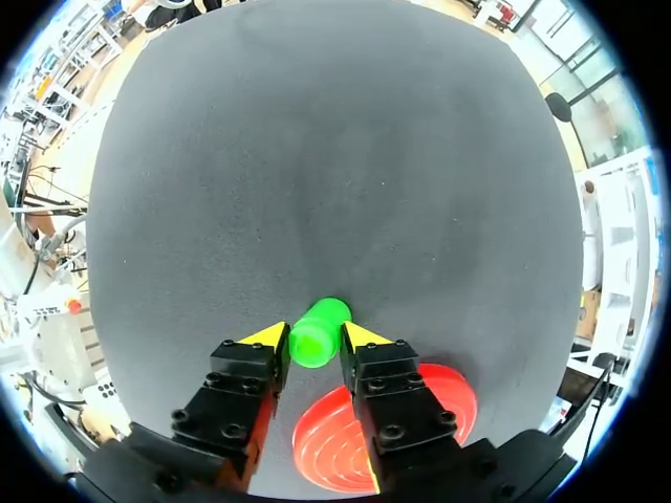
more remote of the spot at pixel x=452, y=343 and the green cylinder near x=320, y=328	The spot at pixel x=452, y=343
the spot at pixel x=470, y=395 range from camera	12 centimeters
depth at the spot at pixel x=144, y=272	14 centimeters
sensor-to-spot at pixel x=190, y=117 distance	15 centimeters
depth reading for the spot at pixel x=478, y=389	14 centimeters
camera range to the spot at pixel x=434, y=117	15 centimeters
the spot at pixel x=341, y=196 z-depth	14 centimeters
